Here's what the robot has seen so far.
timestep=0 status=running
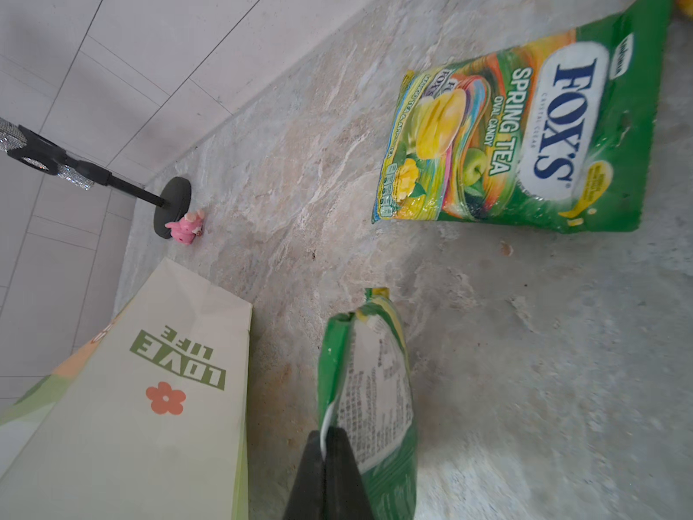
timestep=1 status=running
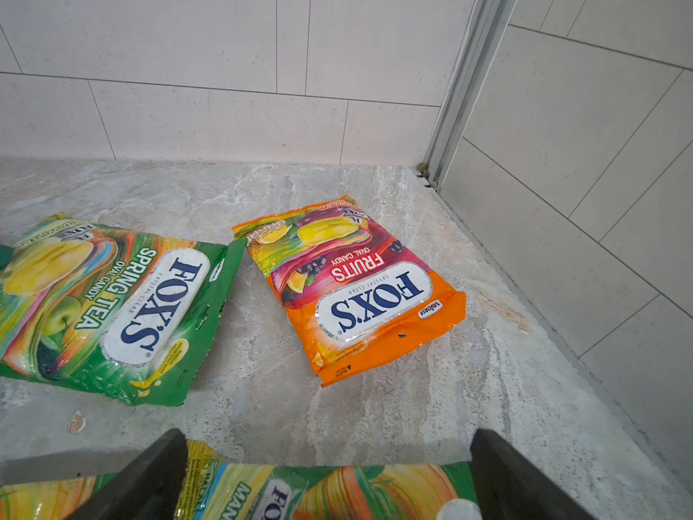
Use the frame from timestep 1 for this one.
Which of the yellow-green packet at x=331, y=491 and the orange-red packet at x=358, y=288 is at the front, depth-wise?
I'd say the yellow-green packet.
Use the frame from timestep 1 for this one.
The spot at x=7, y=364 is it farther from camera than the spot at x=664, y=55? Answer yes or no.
no
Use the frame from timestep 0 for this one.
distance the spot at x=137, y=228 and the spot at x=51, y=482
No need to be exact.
That's roughly 659 mm.
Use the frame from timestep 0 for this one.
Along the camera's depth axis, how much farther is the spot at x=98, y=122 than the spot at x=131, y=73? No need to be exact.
The spot at x=98, y=122 is 97 mm farther back.
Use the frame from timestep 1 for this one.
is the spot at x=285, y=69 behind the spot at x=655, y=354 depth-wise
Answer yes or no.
yes
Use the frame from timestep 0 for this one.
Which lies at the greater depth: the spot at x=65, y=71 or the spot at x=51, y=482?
The spot at x=65, y=71 is deeper.
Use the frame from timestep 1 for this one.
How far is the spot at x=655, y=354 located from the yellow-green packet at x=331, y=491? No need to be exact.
Approximately 282 mm.
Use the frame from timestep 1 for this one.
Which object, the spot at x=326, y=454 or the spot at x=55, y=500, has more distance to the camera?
I'd go with the spot at x=326, y=454.
